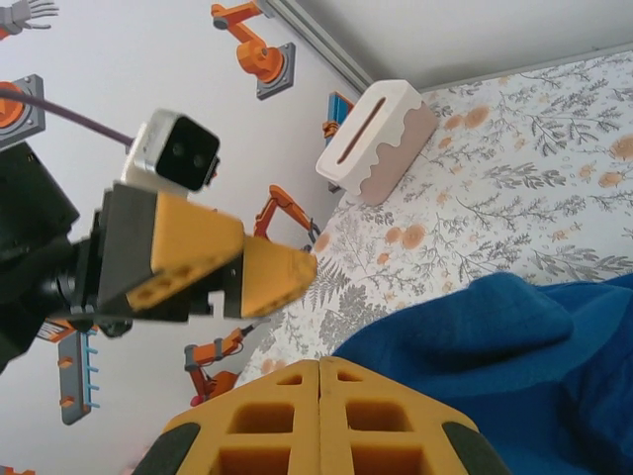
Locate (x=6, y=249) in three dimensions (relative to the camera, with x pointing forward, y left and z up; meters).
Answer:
(0.203, 0.164, -0.007)

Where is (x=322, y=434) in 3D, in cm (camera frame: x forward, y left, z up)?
(6.1, -0.1, -3.1)

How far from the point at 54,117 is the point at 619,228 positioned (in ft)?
2.391

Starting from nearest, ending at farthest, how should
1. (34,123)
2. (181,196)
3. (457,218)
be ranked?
1. (181,196)
2. (457,218)
3. (34,123)

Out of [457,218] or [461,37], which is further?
[461,37]

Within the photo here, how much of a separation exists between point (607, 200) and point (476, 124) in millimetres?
237

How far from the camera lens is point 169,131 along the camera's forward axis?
0.237 meters

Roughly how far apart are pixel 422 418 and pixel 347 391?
0.015 m

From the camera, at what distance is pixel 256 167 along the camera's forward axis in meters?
0.742

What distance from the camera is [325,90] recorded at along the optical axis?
0.782m

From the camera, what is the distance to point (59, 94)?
579 millimetres

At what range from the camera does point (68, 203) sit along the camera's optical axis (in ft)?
0.836

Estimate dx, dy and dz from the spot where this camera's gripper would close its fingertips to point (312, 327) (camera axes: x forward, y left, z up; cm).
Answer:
(53.1, 0.9, -11.0)

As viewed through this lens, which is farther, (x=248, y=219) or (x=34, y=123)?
(x=248, y=219)

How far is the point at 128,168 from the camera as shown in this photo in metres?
0.236

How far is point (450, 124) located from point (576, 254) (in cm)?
31.1

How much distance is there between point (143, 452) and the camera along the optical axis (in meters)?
0.733

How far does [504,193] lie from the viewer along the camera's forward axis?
1.526ft

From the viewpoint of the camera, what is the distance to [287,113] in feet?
2.467

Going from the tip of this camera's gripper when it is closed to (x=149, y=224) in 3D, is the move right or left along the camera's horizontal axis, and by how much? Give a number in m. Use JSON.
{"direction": "left", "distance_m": 0.074}

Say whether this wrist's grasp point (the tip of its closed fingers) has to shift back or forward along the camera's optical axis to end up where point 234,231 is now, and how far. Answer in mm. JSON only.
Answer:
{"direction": "forward", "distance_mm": 83}

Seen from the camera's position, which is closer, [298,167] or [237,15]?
[237,15]

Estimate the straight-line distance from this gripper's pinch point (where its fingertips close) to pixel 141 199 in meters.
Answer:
0.126

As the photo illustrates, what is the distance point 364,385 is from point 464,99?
62.8 centimetres

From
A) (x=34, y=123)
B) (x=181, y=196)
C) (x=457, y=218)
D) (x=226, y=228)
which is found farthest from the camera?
(x=34, y=123)

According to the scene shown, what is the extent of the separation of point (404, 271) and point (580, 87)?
305mm

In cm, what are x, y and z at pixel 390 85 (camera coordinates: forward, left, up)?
(63.1, -11.8, 24.5)
